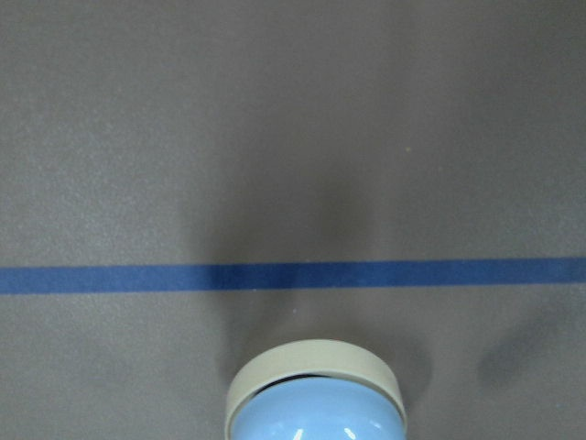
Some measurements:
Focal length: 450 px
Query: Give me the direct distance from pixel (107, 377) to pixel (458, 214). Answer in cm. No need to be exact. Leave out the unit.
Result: 12
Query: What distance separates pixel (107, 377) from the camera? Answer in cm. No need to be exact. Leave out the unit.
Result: 14
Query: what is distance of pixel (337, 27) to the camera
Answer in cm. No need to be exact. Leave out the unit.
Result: 10
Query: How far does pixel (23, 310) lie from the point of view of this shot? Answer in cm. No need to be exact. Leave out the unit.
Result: 13
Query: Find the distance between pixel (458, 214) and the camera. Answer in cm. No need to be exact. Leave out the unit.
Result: 12
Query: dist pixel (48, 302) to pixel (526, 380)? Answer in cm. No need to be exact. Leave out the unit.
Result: 15
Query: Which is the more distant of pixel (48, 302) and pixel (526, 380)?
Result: pixel (526, 380)
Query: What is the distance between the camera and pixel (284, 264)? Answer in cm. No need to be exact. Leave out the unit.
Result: 13
